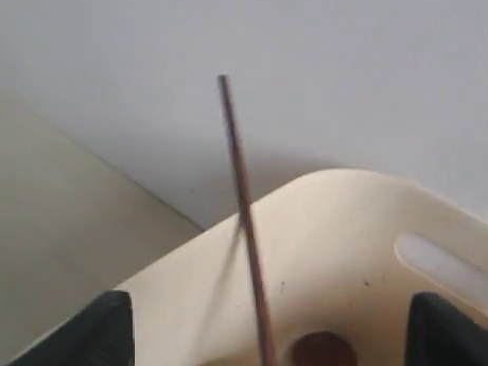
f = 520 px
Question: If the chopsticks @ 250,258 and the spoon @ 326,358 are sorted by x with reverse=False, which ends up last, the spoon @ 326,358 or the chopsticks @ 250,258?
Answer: the spoon

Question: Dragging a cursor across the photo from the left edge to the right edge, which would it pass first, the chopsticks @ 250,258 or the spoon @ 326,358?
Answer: the chopsticks

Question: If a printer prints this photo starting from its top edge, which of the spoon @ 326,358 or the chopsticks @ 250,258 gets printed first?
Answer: the chopsticks

